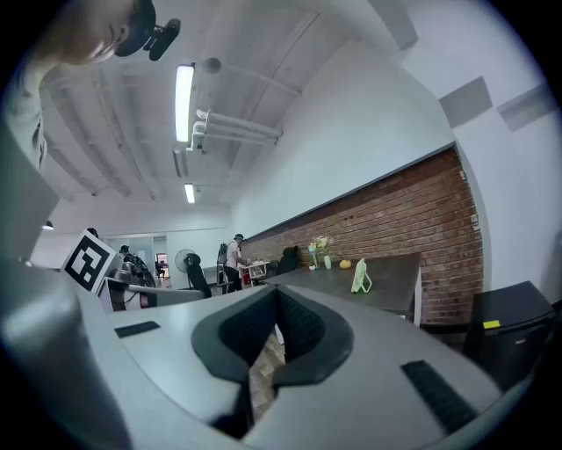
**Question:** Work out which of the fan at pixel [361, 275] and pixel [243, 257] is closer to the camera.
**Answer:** the fan at pixel [361, 275]

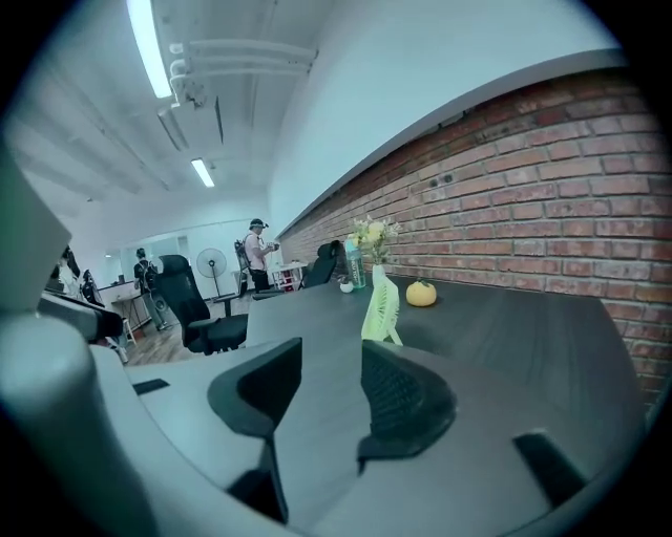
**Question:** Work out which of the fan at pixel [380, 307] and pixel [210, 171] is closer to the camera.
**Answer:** the fan at pixel [380, 307]

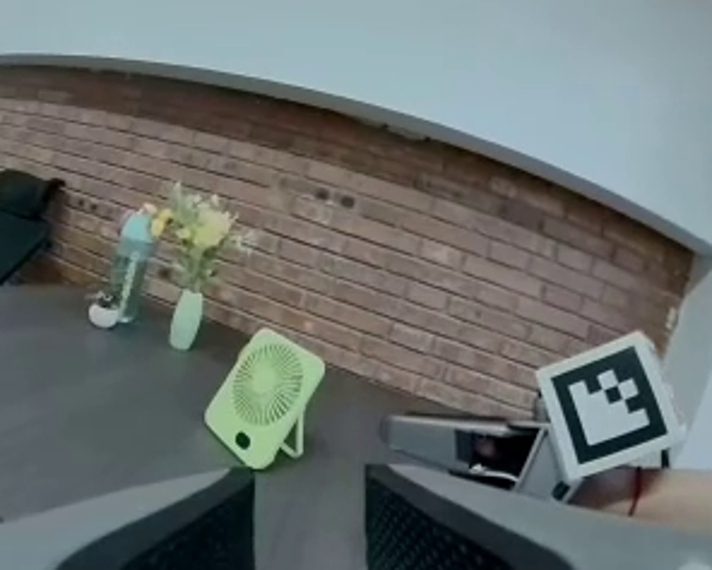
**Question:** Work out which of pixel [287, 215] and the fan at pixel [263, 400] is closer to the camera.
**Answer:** the fan at pixel [263, 400]

